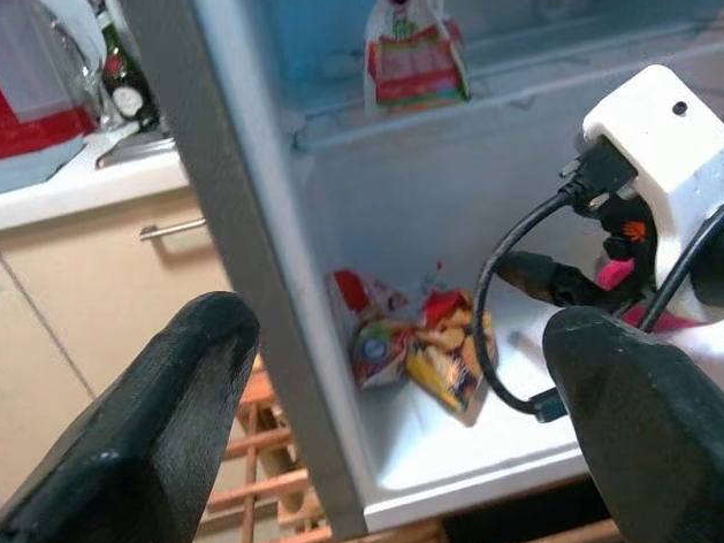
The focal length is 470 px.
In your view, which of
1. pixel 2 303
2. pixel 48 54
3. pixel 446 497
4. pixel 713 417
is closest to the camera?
pixel 713 417

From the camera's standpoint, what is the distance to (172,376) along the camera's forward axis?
67 mm

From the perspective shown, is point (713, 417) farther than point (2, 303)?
No

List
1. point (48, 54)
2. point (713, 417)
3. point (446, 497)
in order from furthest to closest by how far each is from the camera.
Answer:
point (48, 54) > point (446, 497) > point (713, 417)

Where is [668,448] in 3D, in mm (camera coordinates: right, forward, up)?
(42, 63, -24)

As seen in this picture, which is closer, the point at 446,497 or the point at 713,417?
the point at 713,417

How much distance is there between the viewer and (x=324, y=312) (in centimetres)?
20.7

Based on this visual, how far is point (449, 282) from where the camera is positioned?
40.6cm

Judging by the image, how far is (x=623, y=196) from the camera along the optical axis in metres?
0.19

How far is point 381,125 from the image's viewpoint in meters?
0.28

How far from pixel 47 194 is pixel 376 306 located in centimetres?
45.8

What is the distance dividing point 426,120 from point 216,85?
155 millimetres

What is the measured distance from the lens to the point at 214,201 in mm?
169

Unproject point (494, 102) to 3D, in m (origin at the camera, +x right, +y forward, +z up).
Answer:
(0.082, 0.286, 0.104)

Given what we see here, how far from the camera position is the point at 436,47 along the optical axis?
282 millimetres

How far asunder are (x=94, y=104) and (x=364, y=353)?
2.720 ft

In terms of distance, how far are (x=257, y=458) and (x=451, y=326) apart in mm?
182

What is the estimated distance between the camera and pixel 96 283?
631mm

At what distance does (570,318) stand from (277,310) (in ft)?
0.42

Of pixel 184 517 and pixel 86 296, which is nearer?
pixel 184 517

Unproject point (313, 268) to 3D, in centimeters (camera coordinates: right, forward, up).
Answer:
(-2.0, 19.6, 0.1)

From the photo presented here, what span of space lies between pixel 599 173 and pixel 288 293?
0.454 feet

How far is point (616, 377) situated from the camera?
7.5 centimetres
